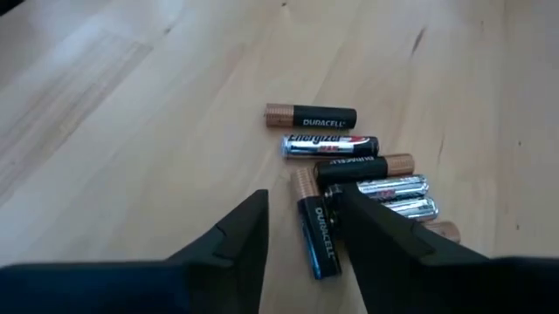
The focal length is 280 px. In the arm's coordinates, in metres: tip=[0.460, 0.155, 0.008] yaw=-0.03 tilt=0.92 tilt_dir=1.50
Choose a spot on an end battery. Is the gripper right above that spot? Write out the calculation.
End battery: at (313, 214)
Where the gripper would land: (305, 207)
Error right in the image ≈ 0.003 m
Error up in the image ≈ -0.003 m
Image right, in the arm's axes = (cos(yaw), sin(yaw)) = (cos(-0.03), sin(-0.03)) = (1.000, -0.030)
Image up, in the arm's axes = (-sin(yaw), cos(yaw)) = (0.030, 1.000)
Move = error right · image right + error up · image up = 0.003 · (1.000, -0.030) + (-0.003) · (0.030, 1.000) = (0.003, -0.003) m
Target = tip + move = (0.460, 0.155) + (0.003, -0.003) = (0.463, 0.152) m
Length of the move = √(0.003² + (-0.003)²) = 0.004 m
Lined up (within 0.02 m)? 0.004 < 0.02, so yes
